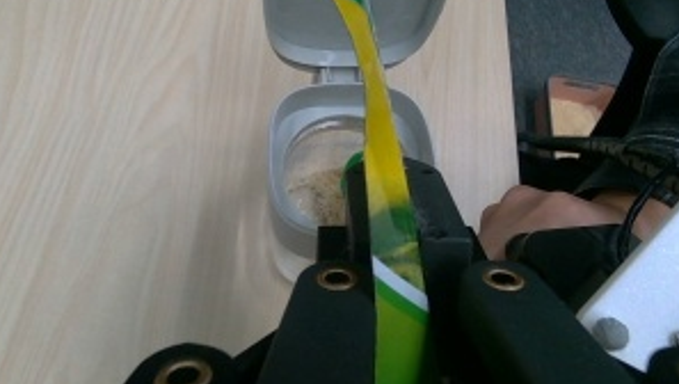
Input: The surface at (435, 42) is how far from the camera?
[A] 37.8 centimeters
[B] 23.1 centimeters
Output: [A]
Input: Depth reading at the surface at (593, 28)?
[A] 57.3 centimeters
[B] 125.3 centimeters
Output: [B]
Input: what is distance of the surface at (122, 184) to the camera
[A] 30.9 centimeters
[B] 21.3 centimeters
Output: [A]
